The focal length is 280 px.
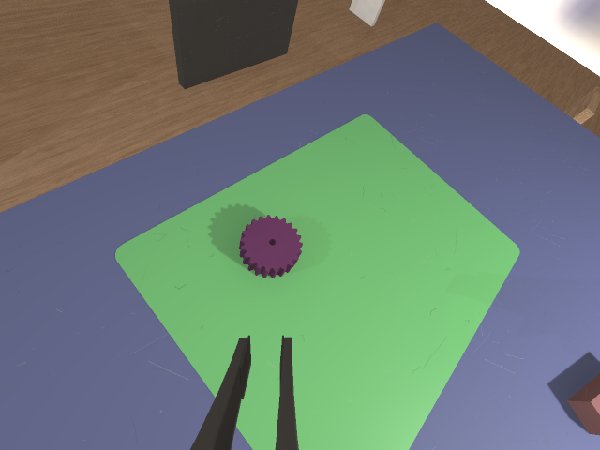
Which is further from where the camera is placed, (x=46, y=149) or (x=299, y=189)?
(x=46, y=149)

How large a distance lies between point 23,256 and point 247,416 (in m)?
0.189

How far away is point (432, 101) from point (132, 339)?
47.5cm

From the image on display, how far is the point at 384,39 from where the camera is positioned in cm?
223.1

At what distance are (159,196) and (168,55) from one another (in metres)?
1.653

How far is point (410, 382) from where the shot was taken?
0.730ft

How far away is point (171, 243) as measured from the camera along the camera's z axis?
0.228 m

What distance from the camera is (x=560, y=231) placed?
1.178 feet

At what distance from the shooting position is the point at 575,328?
0.290 metres

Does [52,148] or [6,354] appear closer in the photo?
[6,354]

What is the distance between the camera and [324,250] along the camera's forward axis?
0.852 feet

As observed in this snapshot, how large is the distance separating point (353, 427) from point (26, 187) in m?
1.316

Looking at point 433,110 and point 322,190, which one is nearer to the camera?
point 322,190

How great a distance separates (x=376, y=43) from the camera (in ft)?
7.108

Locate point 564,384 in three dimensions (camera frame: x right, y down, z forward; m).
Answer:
(0.238, 0.144, 0.256)

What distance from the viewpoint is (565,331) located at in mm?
285

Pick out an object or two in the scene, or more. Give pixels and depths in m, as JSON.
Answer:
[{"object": "gear", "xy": [267, 253], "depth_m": 0.226}]

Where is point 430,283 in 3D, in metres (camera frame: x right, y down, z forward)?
(0.125, 0.056, 0.272)
